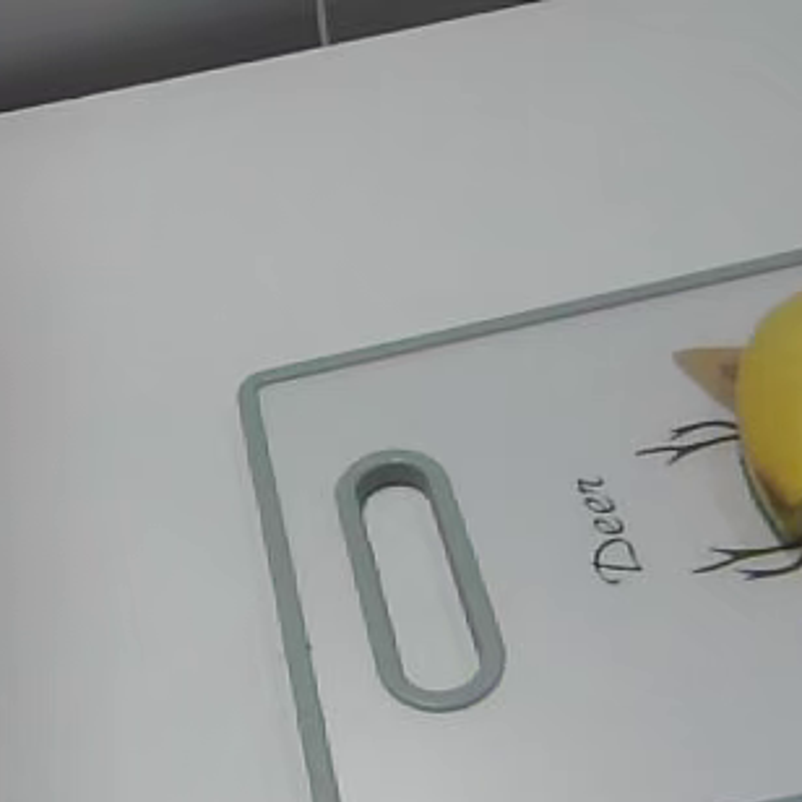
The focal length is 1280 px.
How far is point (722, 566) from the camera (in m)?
0.389
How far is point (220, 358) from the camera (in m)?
0.492
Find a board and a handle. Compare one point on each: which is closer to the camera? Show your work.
Board: at (675, 691), depth ≈ 36.6 cm
Handle: at (386, 470), depth ≈ 43.8 cm
Compare the depths: 36.6 < 43.8
Closer: board
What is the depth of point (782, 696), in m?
0.359
